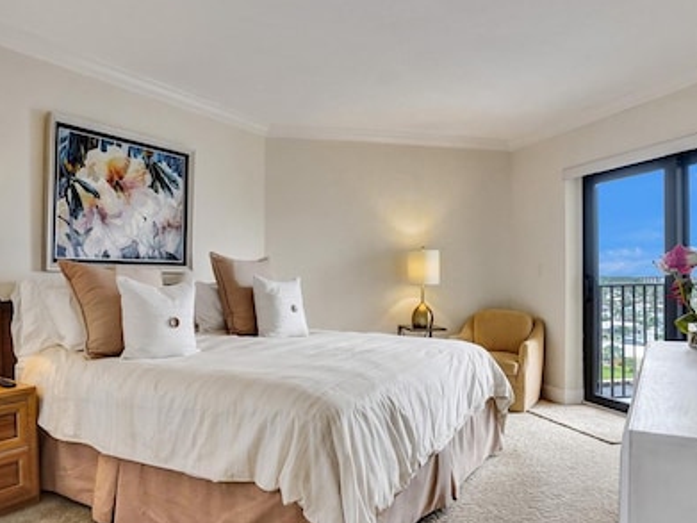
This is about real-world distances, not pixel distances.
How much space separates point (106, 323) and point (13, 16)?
1.66 meters

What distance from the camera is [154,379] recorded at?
2197 mm

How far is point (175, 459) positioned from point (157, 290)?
0.96 metres

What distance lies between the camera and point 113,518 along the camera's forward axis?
2242 millimetres

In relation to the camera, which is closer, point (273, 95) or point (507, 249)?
point (273, 95)

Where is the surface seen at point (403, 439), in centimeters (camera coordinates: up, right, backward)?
(-72, 21, -208)

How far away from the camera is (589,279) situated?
4.69 metres

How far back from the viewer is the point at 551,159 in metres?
4.86

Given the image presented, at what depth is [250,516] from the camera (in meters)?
1.91

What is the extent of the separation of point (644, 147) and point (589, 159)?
0.50 meters

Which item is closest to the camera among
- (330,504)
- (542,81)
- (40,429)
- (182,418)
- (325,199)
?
(330,504)

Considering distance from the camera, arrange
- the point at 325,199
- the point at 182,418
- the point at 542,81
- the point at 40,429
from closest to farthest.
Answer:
the point at 182,418 → the point at 40,429 → the point at 542,81 → the point at 325,199

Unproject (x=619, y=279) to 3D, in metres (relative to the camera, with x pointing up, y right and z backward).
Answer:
(-0.16, 2.26, -4.54)

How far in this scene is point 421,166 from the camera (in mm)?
5102

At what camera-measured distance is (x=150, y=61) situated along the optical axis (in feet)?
10.6

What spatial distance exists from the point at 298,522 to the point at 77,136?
102 inches

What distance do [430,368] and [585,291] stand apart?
273 cm

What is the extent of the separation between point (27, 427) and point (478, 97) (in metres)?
3.64

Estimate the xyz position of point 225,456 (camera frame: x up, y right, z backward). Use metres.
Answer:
(-0.74, -0.47, -1.93)

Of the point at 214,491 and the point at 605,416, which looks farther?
the point at 605,416

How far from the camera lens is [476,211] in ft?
17.2

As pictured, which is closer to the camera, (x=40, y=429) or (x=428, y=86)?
(x=40, y=429)

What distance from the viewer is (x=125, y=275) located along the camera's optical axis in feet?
9.50
